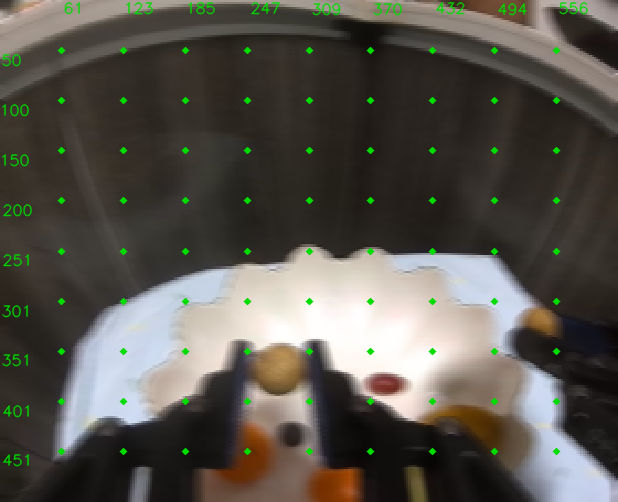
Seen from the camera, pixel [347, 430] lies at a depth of 3 in.
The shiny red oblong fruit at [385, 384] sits 8 in from the camera.
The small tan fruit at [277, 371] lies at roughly 4 in from the camera.
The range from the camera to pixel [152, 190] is 11 in.
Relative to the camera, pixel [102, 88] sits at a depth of 8 in.
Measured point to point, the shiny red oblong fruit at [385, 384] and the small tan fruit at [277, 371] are 6 in apart.
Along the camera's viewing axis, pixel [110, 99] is 8 in out.
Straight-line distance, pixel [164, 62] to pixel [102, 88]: 3 in.
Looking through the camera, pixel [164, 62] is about 9 in away.
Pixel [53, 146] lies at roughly 7 in from the camera.
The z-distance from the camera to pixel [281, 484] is 6 in.
